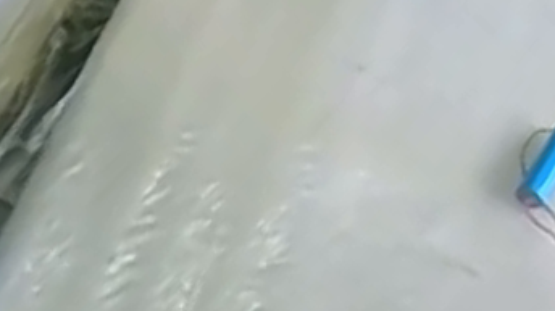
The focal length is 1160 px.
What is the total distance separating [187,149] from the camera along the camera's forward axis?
1.905 ft

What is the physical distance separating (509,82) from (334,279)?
5.87 inches

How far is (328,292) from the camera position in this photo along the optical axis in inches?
21.78

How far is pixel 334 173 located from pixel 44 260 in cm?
14.7

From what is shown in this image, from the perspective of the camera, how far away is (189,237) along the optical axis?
0.562m

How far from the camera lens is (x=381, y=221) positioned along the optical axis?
56.7 centimetres

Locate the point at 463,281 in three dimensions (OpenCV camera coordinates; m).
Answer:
(0.088, 0.060, 0.563)

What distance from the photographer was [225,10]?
62.5 centimetres

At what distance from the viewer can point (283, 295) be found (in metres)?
0.550

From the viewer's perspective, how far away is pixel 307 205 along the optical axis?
56.7 cm

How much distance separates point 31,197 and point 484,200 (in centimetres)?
22.2

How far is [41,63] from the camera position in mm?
606

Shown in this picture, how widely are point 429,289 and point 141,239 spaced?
140 mm

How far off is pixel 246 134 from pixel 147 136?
50 millimetres

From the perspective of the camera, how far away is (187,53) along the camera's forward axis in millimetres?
610

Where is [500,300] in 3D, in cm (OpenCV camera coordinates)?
(10.5, 6.9, 56.2)

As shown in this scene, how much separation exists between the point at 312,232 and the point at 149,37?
5.57 inches

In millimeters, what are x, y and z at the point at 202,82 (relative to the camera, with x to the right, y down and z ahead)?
(-39, -38, 602)
